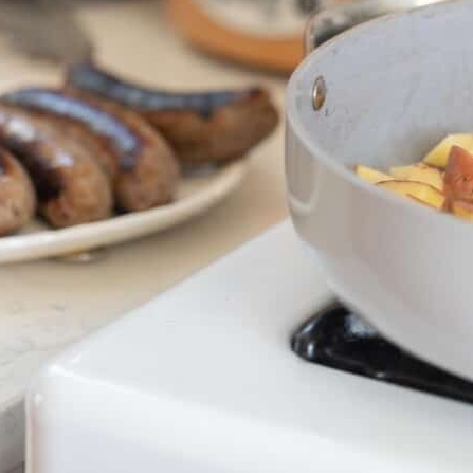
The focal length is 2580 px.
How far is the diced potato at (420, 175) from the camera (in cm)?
106.1
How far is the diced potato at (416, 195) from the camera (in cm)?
103.4
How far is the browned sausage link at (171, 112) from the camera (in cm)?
122.6
